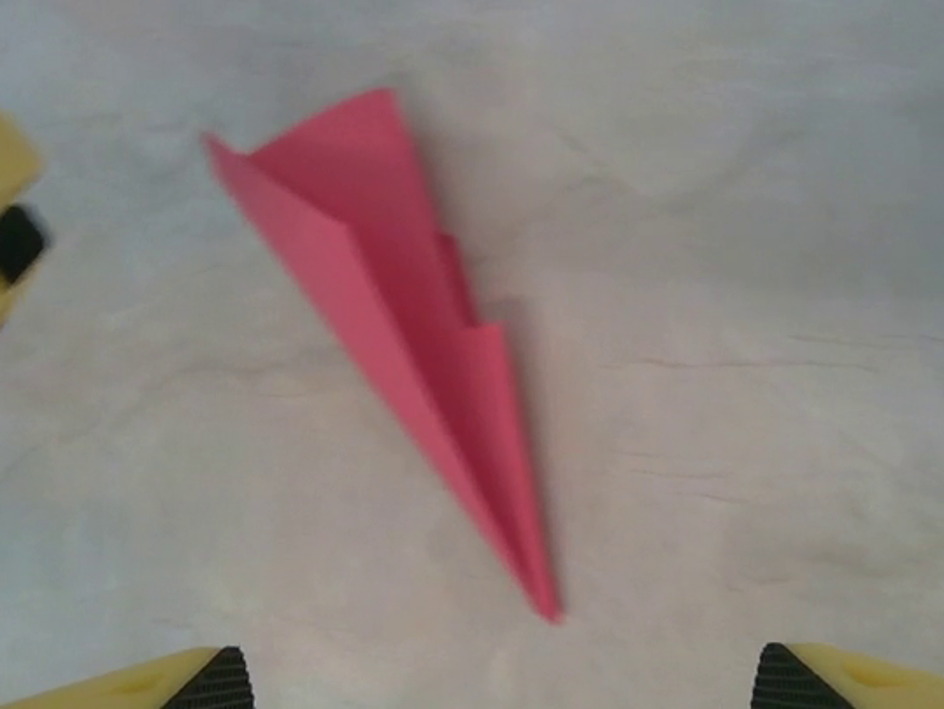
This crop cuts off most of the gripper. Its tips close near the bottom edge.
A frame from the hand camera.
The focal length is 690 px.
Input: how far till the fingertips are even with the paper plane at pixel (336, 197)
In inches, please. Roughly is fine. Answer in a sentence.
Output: The forward distance from the fingertips along the gripper's axis to the paper plane at pixel (336, 197) is 8 in.
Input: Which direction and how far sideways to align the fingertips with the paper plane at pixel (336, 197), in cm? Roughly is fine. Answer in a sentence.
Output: For the fingers to line up with the paper plane at pixel (336, 197), the hand should shift 6 cm left.
